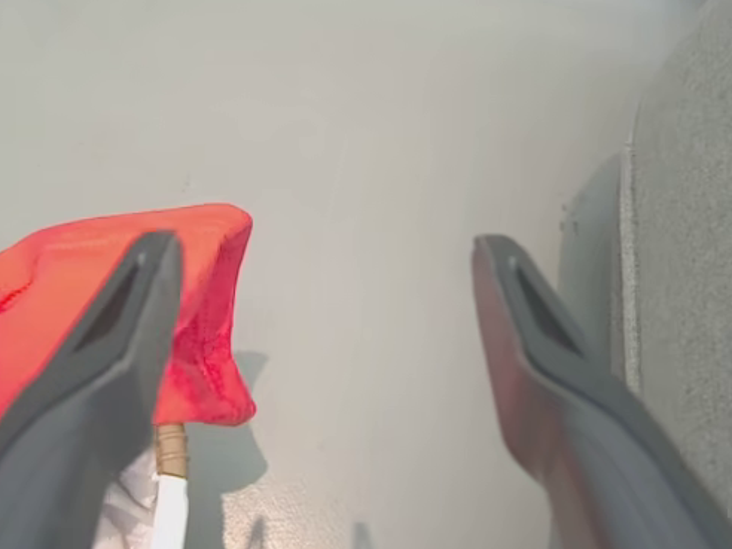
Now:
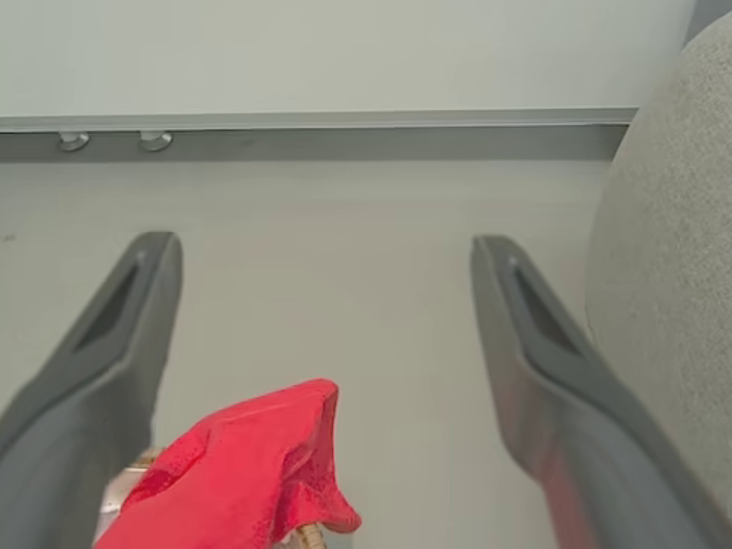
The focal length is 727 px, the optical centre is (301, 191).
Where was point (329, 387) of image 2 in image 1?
[238, 220]
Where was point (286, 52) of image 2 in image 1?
out of view
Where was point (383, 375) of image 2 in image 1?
[332, 187]
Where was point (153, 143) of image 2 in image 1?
out of view
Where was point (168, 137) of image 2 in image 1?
out of view
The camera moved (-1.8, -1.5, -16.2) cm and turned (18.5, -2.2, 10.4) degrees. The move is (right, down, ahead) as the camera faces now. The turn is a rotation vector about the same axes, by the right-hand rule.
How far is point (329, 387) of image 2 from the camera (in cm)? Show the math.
Match in image 1: (238, 220)
Lens distortion: small
Without the rotation = (238, 220) rotated by (-18.5, 2.2, -10.4) degrees = (292, 475)
Shift in y = 475 - 387 = 88 px
Pixels from centre = 475 - 191 = 284 px
Depth = (focal length × move down - pixels from centre × move ahead) / shift = (727 × (-1.5) - 284 × (-16.2)) / 88 = (-1090.5 - (-4600.8)) / 88 = 3510.3 / 88 = 39.9 cm
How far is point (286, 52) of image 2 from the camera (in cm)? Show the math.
Match in image 1: out of view, so can't triangulate
Estimated depth ≈ 71.5 cm
